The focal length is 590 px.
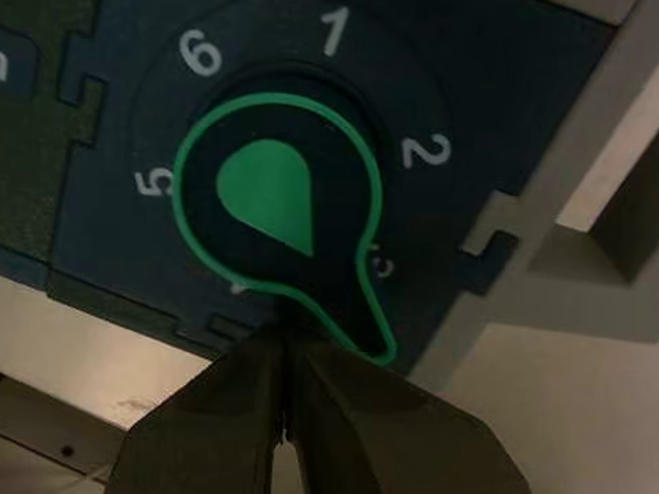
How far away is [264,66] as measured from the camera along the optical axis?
0.124m

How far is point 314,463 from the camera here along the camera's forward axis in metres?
0.112

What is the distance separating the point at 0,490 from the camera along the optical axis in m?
0.436

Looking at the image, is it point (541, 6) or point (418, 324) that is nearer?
point (541, 6)

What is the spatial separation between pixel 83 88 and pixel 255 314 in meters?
0.069

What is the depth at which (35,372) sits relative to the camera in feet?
0.919

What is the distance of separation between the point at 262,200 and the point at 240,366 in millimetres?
32

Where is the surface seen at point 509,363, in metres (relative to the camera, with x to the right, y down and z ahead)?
(0.075, 0.050, 0.262)

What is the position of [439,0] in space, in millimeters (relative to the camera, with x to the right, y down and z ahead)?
(21, -48, 117)

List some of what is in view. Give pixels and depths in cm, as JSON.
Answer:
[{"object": "knob", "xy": [268, 194], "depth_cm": 11.4}]

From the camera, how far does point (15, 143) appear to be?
0.133 metres

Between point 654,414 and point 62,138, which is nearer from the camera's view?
point 62,138

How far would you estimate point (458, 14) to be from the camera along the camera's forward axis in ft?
0.387

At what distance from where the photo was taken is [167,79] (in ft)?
0.411

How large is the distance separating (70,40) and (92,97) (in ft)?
0.042

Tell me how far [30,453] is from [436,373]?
0.385 meters

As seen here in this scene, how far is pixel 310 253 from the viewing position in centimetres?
11.9

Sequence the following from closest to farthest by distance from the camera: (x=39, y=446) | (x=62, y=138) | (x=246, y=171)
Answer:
(x=246, y=171), (x=62, y=138), (x=39, y=446)
